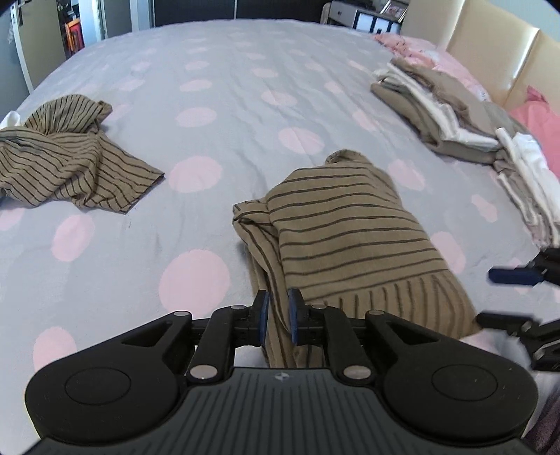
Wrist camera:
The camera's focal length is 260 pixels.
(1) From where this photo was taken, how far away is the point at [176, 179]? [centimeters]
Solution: About 32.1 cm.
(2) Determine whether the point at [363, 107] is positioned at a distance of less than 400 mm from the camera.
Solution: No.
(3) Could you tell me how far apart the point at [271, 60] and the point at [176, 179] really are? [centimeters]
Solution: About 53.1 cm.
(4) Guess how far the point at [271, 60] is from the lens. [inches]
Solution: About 24.6 in.
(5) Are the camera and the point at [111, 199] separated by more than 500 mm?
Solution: No.
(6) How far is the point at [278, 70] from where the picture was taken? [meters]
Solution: About 0.579 m.
